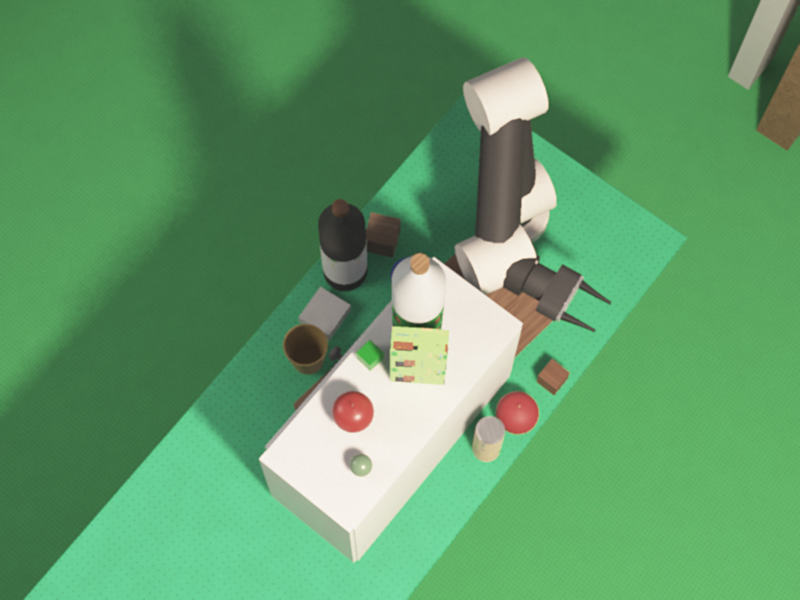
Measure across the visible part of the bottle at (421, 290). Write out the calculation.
True size ≈ 8.3 cm
Opposite edges: (392, 289), (444, 292)
Size in the image = √((444 - 392)² + (292 - 289)²) = 52 px
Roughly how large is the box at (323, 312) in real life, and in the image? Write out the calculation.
True size ≈ 7.3 cm
Opposite edges: (309, 303), (340, 323)
Size in the image = √((340 - 309)² + (323 - 303)²) = 37 px
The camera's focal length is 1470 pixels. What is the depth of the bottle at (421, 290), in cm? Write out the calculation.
Depth = focal length × true size / size in the image = 1470 × 8.3 / 52 = 234.6 cm
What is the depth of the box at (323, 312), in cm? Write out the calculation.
Depth = focal length × true size / size in the image = 1470 × 7.3 / 37 = 290.0 cm
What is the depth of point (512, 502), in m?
3.385
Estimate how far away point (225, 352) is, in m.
3.510
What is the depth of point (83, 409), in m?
3.458
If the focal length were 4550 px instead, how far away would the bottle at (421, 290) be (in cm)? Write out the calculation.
Depth = focal length × true size / size in the image = 4550 × 8.3 / 52 = 726.2 cm
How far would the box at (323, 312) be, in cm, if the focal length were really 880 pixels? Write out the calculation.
Depth = focal length × true size / size in the image = 880 × 7.3 / 37 = 173.6 cm
